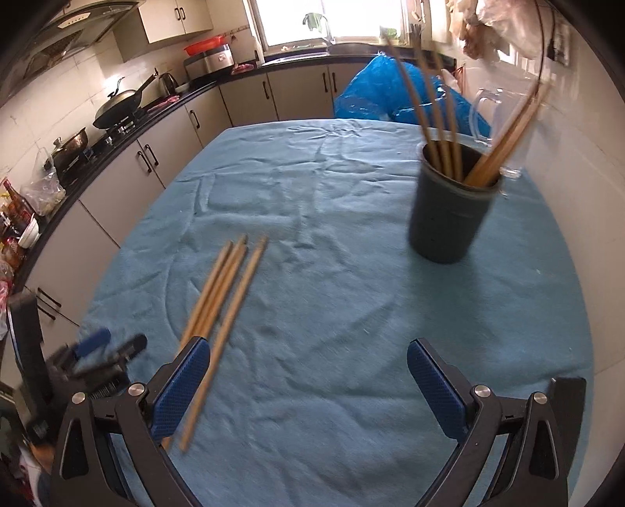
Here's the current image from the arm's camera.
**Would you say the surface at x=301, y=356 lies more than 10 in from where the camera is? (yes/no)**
no

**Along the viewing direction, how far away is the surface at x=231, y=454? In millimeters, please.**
Maybe 147 mm.

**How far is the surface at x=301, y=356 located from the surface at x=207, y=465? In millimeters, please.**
Roughly 134 mm.

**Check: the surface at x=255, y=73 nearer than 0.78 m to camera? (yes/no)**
no

